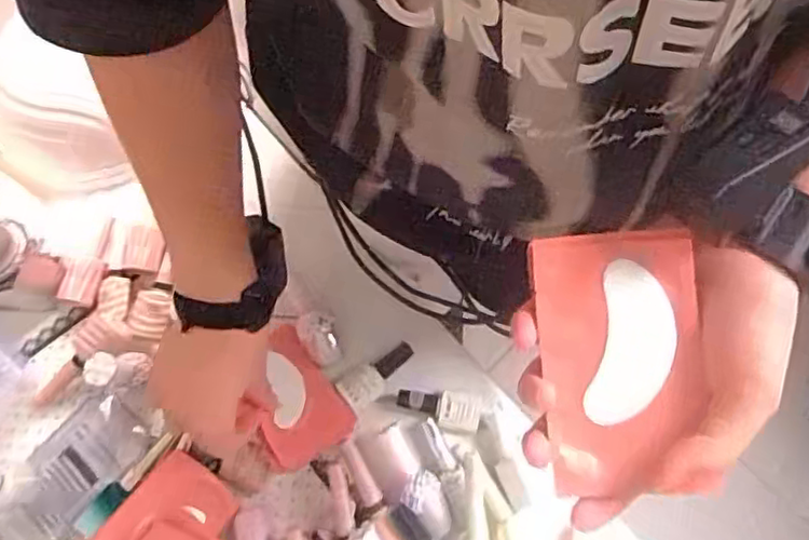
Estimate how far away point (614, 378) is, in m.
0.287
